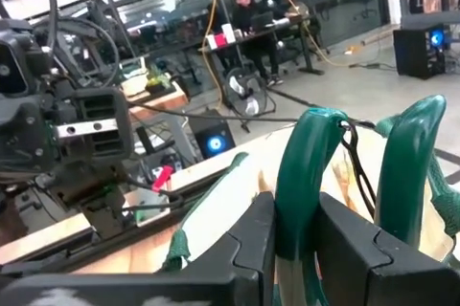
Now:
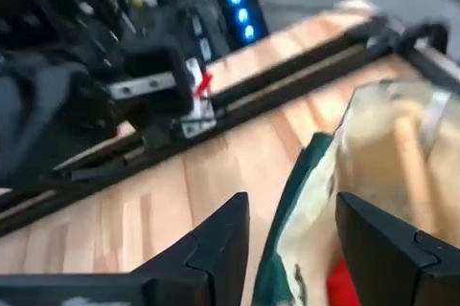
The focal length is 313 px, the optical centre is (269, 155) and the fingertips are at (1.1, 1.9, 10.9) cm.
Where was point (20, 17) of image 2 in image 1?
out of view
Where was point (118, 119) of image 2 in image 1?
[59, 162]
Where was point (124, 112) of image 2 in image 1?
[67, 162]
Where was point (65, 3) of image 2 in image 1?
[37, 62]
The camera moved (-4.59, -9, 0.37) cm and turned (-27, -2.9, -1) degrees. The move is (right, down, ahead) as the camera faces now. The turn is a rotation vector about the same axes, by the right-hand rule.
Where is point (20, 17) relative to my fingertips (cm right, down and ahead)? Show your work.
Same point in image 1: out of view, so can't triangulate
Estimated depth ≈ 19.7 cm
Right of the camera ≈ -16.0 cm
Down from the camera ≈ -8.8 cm
Offset = (right, down, depth) - fingertips = (-16.0, -8.8, 19.7) - (1.1, 1.9, 10.9) = (-17.1, -10.7, 8.8) cm
Between the fingers? no
